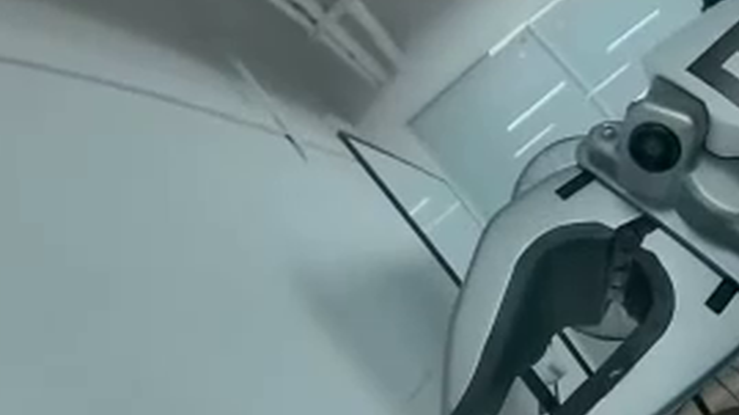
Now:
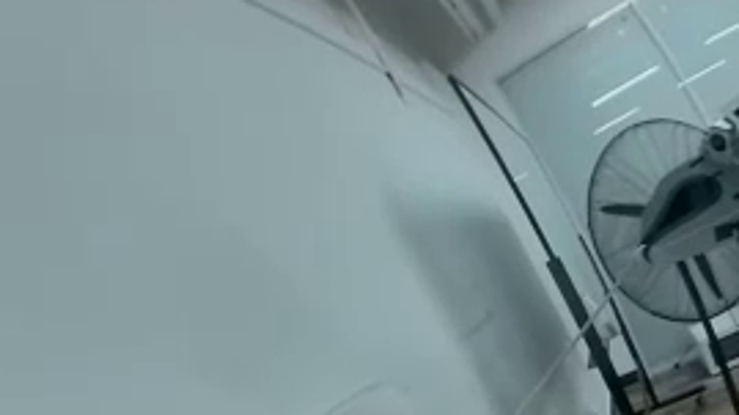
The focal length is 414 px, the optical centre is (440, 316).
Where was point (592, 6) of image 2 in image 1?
[491, 33]
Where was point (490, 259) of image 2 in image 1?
[422, 311]
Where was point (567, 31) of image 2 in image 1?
[469, 62]
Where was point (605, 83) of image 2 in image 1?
[515, 107]
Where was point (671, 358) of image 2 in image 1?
hidden
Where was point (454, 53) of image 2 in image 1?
[360, 101]
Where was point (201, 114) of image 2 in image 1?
[63, 228]
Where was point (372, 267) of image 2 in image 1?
[281, 360]
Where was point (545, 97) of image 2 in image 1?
[458, 131]
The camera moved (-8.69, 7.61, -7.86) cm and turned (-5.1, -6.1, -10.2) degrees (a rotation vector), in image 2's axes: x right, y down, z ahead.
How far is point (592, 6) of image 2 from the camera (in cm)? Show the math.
Same point in image 1: (491, 33)
Lens distortion: too large to triangulate
Estimated depth ≈ 255.7 cm
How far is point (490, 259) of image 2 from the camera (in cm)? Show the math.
Same point in image 1: (422, 311)
Lens distortion: small
With the camera's turn undone = (422, 311) rotated by (5.1, 6.1, 10.2) degrees = (470, 275)
Shift in x = 470 - 490 = -20 px
Pixels from centre = 470 - 440 = 30 px
Depth = (focal length × move right - pixels from centre × move ahead) / shift = (414 × (-8.69) - 30 × (-7.86)) / (-20) = (-3597.66 - (-235.8)) / (-20) = -3361.86 / (-20) = 168.1 cm
